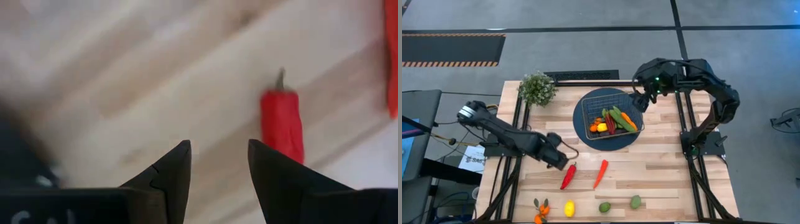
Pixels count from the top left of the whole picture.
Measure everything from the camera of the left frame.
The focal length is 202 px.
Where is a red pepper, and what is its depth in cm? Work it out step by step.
Pixel: (283, 124)
Endpoints: (261, 118), (299, 115)
Apparent size = √((299 - 261)² + (118 - 115)²) = 38 px
Real size ≈ 3.8 cm
Distance = focal length · real size / apparent size = 202 · 3.8 / 38 = 20.2 cm
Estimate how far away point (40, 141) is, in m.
0.23
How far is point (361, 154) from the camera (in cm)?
24.7
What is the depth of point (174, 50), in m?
0.21
